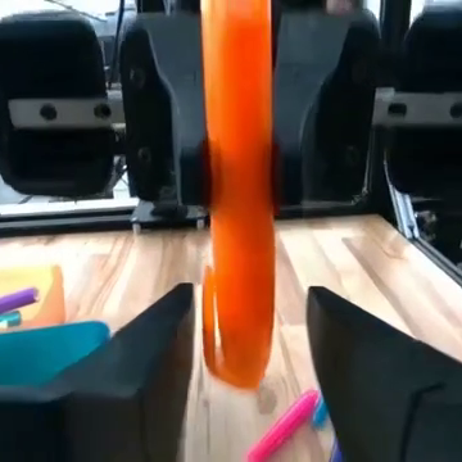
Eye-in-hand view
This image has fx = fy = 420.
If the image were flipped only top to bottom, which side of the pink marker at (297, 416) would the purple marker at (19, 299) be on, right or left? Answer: left
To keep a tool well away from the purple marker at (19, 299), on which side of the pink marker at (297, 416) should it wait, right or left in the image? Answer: right
